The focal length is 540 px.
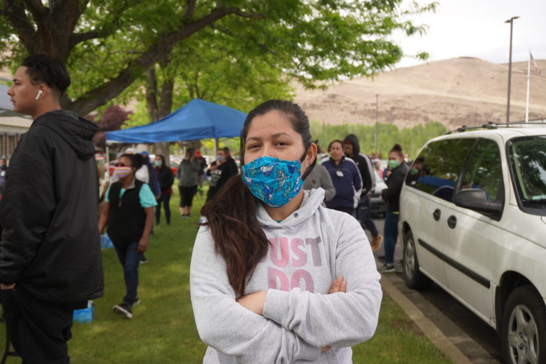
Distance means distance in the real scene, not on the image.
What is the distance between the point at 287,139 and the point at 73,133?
1.55 m

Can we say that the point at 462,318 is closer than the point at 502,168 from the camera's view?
No

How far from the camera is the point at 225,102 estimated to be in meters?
29.4

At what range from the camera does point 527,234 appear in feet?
11.9

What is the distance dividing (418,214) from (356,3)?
4.07m

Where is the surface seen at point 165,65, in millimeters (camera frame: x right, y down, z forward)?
(-2770, -2982, 13805)

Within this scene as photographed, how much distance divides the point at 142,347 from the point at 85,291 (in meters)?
2.01

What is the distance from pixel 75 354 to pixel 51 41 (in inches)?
157

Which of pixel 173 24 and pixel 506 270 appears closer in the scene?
pixel 506 270

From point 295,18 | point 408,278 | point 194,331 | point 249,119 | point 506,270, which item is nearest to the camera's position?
point 249,119

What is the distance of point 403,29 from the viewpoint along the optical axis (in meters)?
10.8

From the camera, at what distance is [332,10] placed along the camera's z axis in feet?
30.4

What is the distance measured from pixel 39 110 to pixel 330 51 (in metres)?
7.53

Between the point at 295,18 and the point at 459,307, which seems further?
the point at 295,18

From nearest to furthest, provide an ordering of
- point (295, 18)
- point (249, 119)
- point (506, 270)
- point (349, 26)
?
1. point (249, 119)
2. point (506, 270)
3. point (295, 18)
4. point (349, 26)

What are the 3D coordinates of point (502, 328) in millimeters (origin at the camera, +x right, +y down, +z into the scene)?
(1675, 1066, 3928)

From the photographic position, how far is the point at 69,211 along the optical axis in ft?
9.23

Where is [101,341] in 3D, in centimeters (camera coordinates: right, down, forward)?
(-156, 145, 489)

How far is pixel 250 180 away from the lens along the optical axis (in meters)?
1.87

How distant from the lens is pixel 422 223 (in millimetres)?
5980

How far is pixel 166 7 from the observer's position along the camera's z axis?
7.07 metres

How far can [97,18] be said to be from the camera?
9.02 meters

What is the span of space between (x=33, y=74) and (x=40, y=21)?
4.13 m
